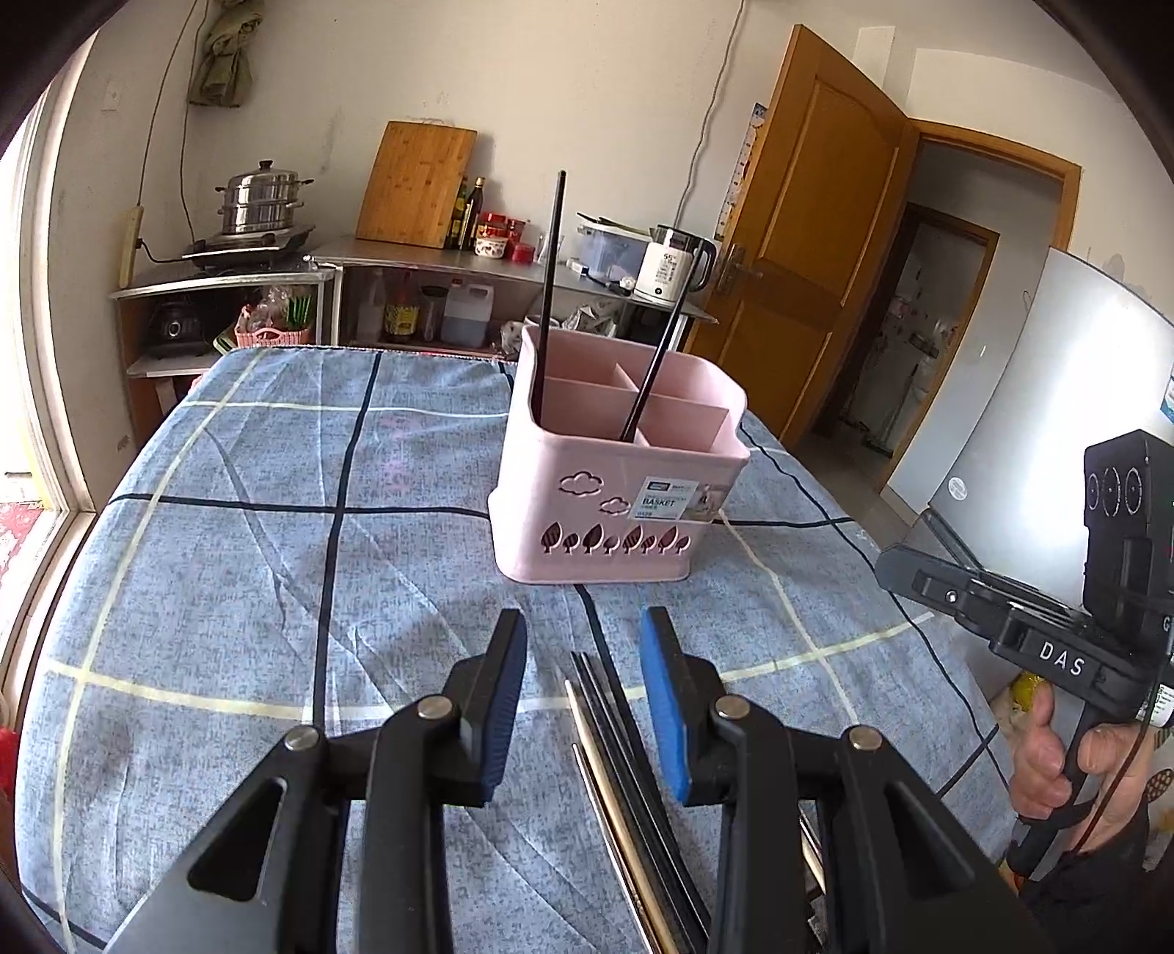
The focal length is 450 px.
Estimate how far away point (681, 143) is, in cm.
126.9
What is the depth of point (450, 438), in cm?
39.4
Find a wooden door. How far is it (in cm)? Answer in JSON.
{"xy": [807, 219], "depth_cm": 122.8}
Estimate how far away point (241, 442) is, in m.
0.310
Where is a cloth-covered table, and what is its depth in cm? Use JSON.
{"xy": [257, 551], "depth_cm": 23.6}
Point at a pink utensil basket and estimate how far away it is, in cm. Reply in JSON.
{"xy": [624, 498], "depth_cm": 27.2}
